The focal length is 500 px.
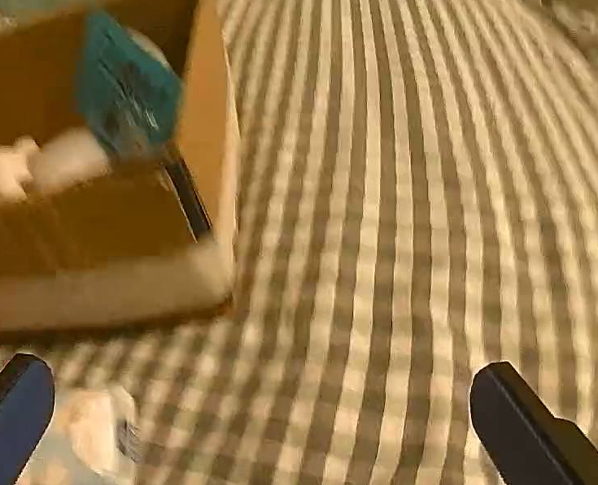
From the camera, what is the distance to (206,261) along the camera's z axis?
21.5cm

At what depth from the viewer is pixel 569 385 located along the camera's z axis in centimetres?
19.7

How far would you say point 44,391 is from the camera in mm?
96

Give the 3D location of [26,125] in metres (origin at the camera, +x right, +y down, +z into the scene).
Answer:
(-0.212, -0.090, 0.342)

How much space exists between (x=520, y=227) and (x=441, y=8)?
280 mm

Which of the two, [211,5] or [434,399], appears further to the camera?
[211,5]

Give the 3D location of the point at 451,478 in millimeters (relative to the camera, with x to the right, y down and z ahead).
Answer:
(59, 90, 170)

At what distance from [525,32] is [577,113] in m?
0.13

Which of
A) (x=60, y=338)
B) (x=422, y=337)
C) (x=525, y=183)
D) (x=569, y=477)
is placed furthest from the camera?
(x=525, y=183)

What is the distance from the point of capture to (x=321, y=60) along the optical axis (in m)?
0.38

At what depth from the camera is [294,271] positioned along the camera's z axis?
0.26 m

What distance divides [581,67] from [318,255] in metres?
0.31

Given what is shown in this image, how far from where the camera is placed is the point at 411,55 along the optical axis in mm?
375

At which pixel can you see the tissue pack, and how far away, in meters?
[86,443], 0.188 meters

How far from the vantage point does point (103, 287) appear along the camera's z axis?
0.21m

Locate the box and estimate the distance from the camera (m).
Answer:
[54,192], 0.168 m

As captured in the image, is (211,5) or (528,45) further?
(528,45)

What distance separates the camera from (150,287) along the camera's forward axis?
0.22m

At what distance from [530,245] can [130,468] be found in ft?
0.73
